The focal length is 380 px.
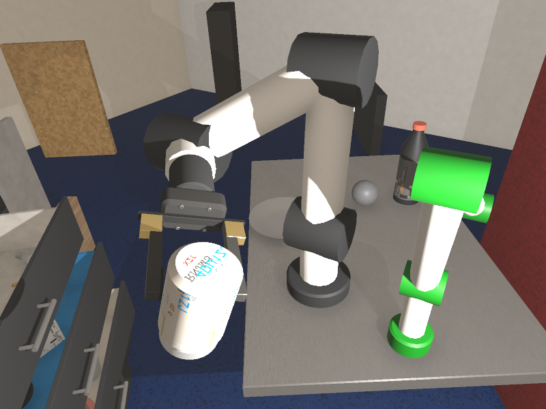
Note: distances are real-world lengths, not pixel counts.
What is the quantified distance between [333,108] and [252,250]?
42.4 cm

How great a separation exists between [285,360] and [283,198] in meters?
0.47

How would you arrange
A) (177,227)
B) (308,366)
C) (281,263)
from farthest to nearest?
(281,263) → (308,366) → (177,227)

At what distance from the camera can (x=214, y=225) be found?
18.91 inches

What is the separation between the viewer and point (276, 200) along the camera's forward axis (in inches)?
39.39

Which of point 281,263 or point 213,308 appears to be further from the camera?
point 281,263

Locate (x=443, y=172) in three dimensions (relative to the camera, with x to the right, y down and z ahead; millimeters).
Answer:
(153, -28, 338)

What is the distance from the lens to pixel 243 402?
1.40 metres

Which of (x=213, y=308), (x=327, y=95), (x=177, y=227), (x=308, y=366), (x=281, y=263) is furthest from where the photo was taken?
(x=281, y=263)

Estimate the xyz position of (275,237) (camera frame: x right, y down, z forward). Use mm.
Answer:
(5, 76, 865)

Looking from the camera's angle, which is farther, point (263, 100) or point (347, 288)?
point (347, 288)

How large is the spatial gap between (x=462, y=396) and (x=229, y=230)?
137.2 centimetres

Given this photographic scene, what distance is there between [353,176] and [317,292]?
0.51m

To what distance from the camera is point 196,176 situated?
495mm

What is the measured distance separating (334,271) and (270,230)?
0.25 m

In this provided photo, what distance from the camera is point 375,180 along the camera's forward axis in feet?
3.61

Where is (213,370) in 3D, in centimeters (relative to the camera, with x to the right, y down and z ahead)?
(-24.0, 66.7, 151.4)

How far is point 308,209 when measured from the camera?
0.63 m

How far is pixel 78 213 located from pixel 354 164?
1.55 m

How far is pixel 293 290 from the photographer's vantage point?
2.366 feet

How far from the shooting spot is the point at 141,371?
1523 millimetres

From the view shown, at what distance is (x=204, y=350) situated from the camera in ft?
1.23
